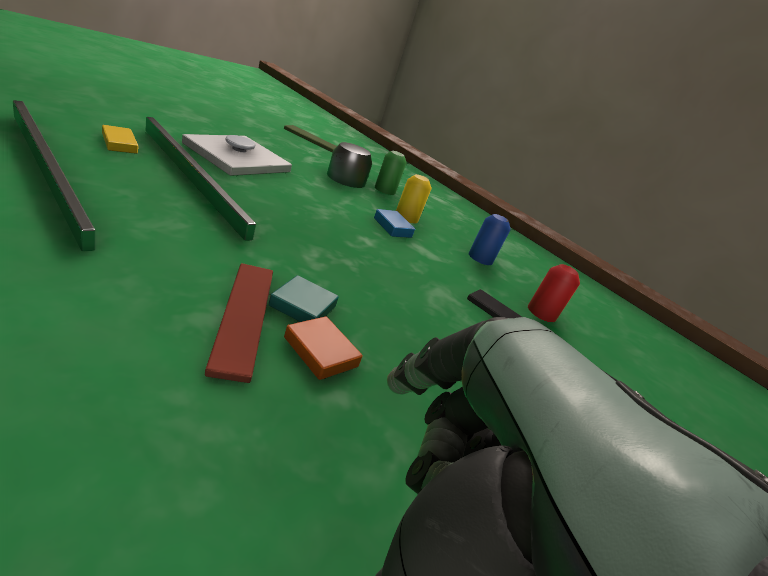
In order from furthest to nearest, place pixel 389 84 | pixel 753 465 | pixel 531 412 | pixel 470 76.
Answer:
1. pixel 389 84
2. pixel 470 76
3. pixel 753 465
4. pixel 531 412

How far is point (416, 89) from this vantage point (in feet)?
9.762

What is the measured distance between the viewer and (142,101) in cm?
76.0

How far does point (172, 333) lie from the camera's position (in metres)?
0.334

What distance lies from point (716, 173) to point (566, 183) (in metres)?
0.648

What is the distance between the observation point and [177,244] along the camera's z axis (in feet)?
1.425

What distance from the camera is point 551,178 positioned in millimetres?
2407

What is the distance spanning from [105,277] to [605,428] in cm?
38.9

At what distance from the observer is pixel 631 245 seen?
2.170m

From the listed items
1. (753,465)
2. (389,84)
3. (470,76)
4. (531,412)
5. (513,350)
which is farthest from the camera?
(389,84)

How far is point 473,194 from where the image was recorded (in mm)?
899

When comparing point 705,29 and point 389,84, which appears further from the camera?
point 389,84

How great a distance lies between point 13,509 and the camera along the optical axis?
20.8 cm

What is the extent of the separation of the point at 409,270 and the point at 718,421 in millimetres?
386

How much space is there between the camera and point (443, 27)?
108.73 inches

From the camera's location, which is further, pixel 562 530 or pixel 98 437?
pixel 98 437

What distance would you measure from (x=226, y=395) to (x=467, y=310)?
11.83 inches

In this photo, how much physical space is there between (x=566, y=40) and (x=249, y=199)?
231.9 cm

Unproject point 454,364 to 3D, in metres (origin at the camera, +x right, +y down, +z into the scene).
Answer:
(0.025, 0.027, 0.158)

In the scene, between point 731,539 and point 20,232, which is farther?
point 20,232

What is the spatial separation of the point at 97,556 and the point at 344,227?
45.2 cm

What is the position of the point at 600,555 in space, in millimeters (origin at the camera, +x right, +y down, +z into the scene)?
(33, 40, 66)

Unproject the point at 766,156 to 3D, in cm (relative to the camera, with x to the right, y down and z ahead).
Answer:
(153.9, -52.9, 177.7)
